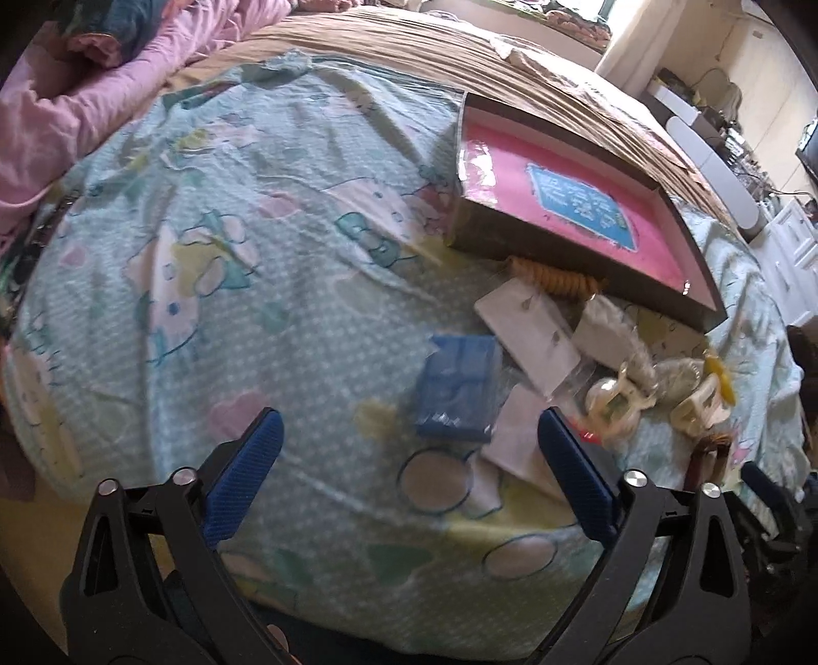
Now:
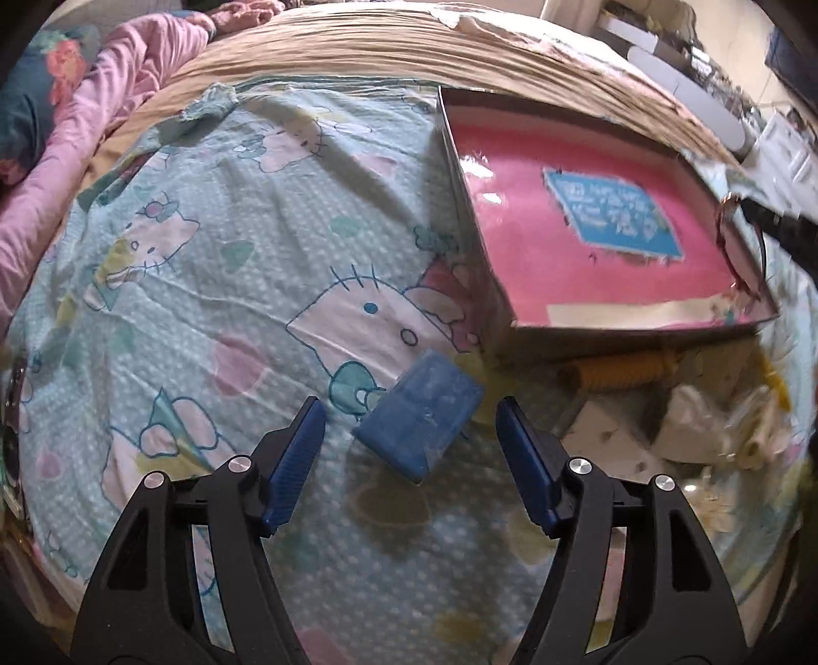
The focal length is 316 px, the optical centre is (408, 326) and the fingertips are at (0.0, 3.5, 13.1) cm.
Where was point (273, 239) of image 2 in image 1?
[323, 151]
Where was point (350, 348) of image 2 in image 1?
[358, 207]
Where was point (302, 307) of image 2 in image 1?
[334, 184]
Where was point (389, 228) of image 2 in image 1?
[404, 162]
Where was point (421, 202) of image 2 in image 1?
[429, 155]
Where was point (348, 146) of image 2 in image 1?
[390, 113]
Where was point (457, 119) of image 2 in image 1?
[474, 118]
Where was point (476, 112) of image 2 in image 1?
[488, 115]
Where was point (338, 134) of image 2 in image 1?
[384, 106]
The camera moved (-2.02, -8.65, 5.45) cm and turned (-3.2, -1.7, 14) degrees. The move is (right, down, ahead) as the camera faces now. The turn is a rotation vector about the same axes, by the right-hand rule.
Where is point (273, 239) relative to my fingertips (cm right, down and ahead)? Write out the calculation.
In image 1: (323, 151)
Lens distortion: too large to triangulate
Estimated depth ≈ 16.7 cm
Right of the camera ≈ -7.9 cm
Down from the camera ≈ -5.1 cm
From the fingertips = (right, down, depth) − fingertips = (-7.9, -5.1, 16.7) − (0.0, 3.5, 13.1) = (-7.9, -8.6, 3.6) cm
Would the fingertips close on that exact spot? no
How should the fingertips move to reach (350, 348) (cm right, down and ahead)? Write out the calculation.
In image 1: (358, 207)
Lens distortion: small
Without the rotation = (358, 207) rotated by (3.2, 1.7, -14) degrees = (337, 202)
Shift in y = 202 − 348 = -146 px
Pixels from centre = 202 − 326 = -124 px
Depth = (focal length × move down − pixels from centre × move ahead) / shift = (316 × (-8.65) − (-124) × 5.45) / (-146) = (-2733.4 − (-675.8)) / (-146) = -2057.6 / (-146) = 14.1 cm
Right of the camera = (x − centre x) × depth / focal length = (350 − 408) × 14.1 / 316 = -2.6 cm
Down from the camera = (y − centre y) × depth / focal length = (348 − 326) × 14.1 / 316 = 1.0 cm
From the fingertips = (right, down, depth) − fingertips = (-2.6, 1.0, 14.1) − (0.0, 3.5, 13.1) = (-2.6, -2.5, 1.0) cm
Would the fingertips close on that exact spot? no
